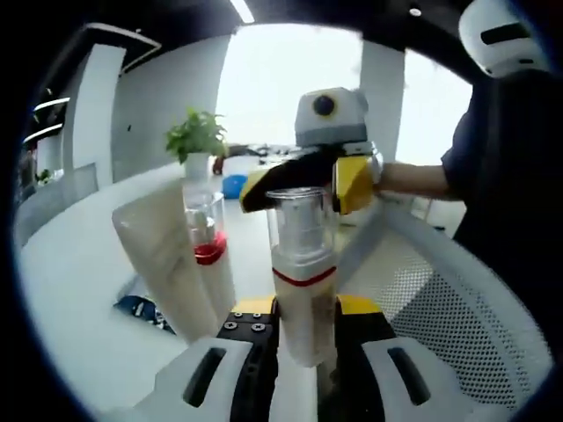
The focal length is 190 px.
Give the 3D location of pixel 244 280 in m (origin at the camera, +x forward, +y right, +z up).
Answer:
(0.274, -0.088, -0.101)

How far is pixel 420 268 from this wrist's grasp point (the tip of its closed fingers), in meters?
0.135

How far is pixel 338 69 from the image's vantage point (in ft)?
5.710

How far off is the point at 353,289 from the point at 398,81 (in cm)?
270.2

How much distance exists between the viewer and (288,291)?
0.088m

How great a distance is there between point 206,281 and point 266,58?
8.332 feet

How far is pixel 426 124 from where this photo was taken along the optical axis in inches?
76.15

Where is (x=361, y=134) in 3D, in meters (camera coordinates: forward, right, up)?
(0.166, 0.062, 0.082)

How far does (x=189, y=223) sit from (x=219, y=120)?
945 mm

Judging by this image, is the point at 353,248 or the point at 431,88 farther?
the point at 431,88

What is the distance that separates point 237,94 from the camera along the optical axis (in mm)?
1837

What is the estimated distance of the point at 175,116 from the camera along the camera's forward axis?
1796mm

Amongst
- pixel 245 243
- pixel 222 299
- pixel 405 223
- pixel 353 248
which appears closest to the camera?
pixel 222 299

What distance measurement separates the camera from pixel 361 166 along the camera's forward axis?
3.67 inches

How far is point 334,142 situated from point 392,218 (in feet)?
0.393

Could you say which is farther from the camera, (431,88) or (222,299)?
(431,88)

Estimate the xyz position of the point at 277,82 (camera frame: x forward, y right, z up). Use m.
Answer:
(1.805, -0.269, 1.616)

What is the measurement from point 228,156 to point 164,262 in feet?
3.141

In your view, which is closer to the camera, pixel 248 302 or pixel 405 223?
pixel 248 302

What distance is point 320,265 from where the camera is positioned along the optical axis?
85 mm

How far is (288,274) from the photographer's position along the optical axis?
0.084 m

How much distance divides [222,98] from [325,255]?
8.208ft

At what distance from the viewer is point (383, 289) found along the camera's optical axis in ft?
0.638

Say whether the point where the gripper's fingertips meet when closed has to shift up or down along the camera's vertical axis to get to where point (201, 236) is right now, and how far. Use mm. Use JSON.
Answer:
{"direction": "up", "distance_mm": 35}

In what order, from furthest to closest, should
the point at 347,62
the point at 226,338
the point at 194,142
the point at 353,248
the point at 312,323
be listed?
the point at 347,62 → the point at 194,142 → the point at 353,248 → the point at 312,323 → the point at 226,338

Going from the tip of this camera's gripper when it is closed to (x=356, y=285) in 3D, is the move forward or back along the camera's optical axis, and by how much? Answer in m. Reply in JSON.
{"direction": "forward", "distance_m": 0.110}

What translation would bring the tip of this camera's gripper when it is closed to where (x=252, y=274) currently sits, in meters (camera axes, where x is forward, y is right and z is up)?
(0.164, -0.074, -0.044)
